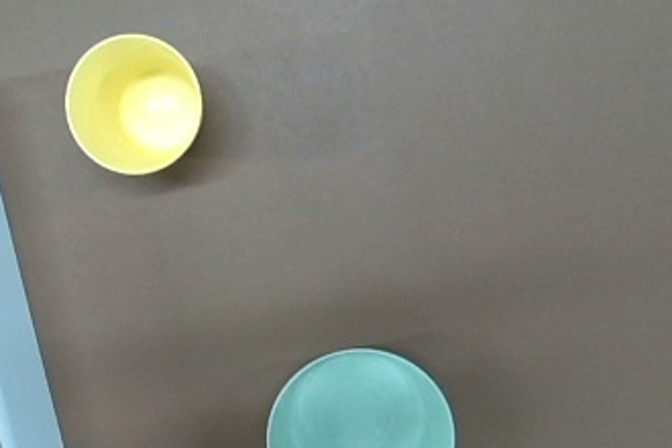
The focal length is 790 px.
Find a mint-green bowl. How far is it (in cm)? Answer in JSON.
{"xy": [363, 426], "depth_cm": 54.5}
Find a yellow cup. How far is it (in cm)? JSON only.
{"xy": [131, 88], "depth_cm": 51.3}
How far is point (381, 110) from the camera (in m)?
0.508
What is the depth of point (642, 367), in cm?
52.7
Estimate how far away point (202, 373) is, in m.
0.544
